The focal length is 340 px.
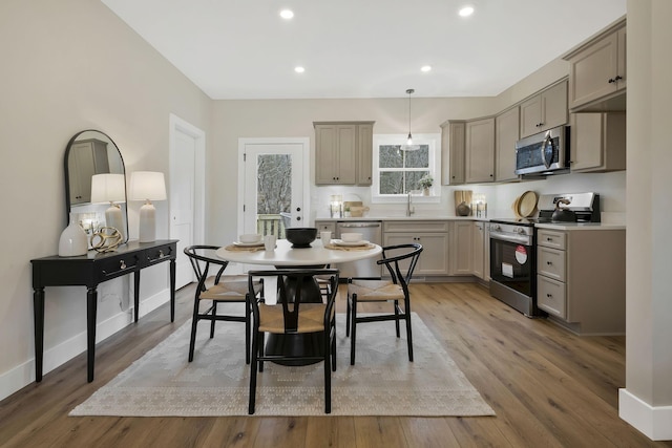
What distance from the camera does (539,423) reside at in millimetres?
1685

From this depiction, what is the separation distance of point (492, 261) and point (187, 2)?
158 inches

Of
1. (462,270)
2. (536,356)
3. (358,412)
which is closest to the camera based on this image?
(358,412)

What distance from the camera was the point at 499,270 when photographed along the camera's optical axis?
388cm

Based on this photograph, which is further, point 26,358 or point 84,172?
point 84,172

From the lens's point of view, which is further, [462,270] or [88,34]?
[462,270]

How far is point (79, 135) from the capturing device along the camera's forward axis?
2.45 metres

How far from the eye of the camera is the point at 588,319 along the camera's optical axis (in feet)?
9.37

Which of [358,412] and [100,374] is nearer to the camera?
[358,412]

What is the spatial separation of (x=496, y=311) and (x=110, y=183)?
147 inches

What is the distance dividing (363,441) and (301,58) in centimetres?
367

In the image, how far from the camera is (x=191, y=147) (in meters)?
4.75

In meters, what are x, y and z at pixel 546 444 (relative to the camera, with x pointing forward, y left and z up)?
(1.54, -0.95, -0.99)

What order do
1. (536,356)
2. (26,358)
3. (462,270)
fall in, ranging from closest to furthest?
1. (26,358)
2. (536,356)
3. (462,270)

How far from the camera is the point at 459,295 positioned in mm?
4133

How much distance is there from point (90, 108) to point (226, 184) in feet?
8.51

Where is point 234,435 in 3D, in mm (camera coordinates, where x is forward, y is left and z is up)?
(1583, 470, -984)

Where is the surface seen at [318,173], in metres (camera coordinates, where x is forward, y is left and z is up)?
(4.92, 0.25, 0.73)

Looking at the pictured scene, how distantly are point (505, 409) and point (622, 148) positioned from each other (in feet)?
8.12

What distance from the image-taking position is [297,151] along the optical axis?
5.20 m

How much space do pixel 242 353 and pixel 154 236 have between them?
1.31m

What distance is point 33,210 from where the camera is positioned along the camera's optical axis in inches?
83.1

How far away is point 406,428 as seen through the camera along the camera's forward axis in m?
1.64
